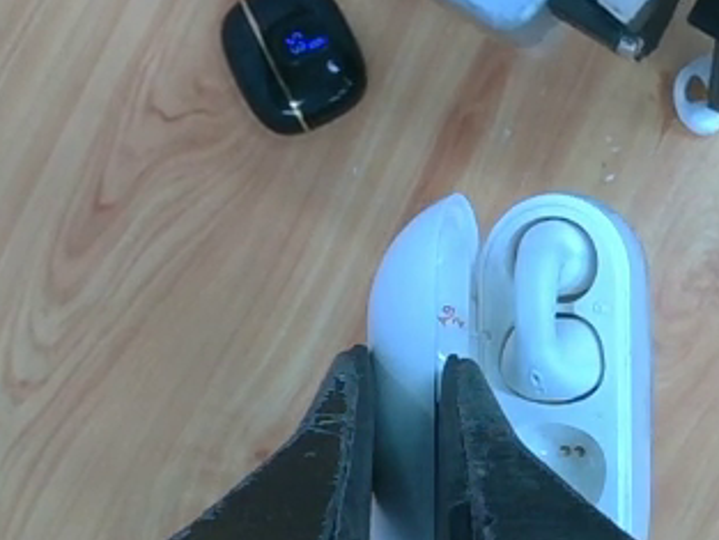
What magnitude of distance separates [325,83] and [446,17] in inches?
2.18

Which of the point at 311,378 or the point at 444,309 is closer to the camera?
the point at 444,309

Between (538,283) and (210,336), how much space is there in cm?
23.6

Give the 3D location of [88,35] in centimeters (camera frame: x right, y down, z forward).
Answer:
(-10.2, -8.8, 37.9)

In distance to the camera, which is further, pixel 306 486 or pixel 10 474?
pixel 10 474

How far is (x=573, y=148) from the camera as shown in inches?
14.03

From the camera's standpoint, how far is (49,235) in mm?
375

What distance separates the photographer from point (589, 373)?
14.5cm

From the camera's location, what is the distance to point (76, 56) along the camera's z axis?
0.379 m

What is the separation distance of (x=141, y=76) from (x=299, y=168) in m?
0.070

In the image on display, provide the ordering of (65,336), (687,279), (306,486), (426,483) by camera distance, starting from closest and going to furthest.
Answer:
1. (306,486)
2. (426,483)
3. (687,279)
4. (65,336)

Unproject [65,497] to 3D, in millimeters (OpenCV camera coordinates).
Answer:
(-106, 82, 367)

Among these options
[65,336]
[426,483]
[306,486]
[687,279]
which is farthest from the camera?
[65,336]

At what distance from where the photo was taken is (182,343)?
1.203ft

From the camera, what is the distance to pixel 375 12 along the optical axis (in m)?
0.368

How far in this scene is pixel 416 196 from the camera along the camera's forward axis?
361mm

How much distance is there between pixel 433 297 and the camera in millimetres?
141

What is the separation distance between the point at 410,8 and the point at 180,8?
8.6 centimetres

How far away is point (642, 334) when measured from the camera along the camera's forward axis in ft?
0.487

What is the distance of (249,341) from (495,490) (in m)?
0.276

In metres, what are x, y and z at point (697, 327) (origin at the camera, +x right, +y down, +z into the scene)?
(0.120, 0.020, 0.347)

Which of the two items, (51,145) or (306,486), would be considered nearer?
(306,486)

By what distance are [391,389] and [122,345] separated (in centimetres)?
24.8
